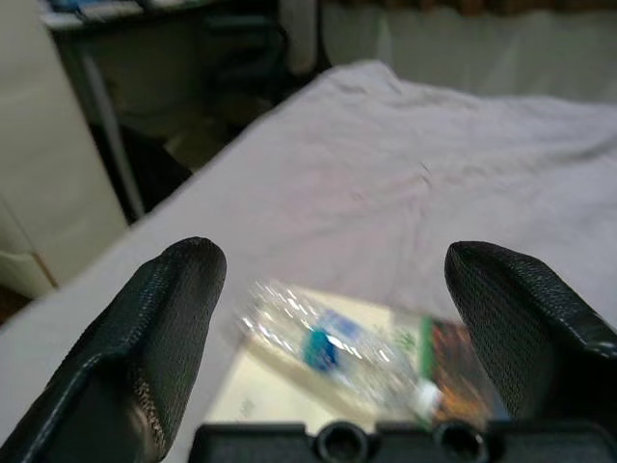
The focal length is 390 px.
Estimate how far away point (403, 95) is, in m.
0.91
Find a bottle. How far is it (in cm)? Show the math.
Pixel: (287, 322)
Edges: (252, 301), (436, 405)
Size in the image = √((436 - 252)² + (405 - 301)²) = 211 px
Actual size ≈ 21.4 cm
Depth = focal length × actual size / size in the image = 390 × 21.4 / 211 = 39.6 cm
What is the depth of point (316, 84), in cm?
98.0
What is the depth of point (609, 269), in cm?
48.0
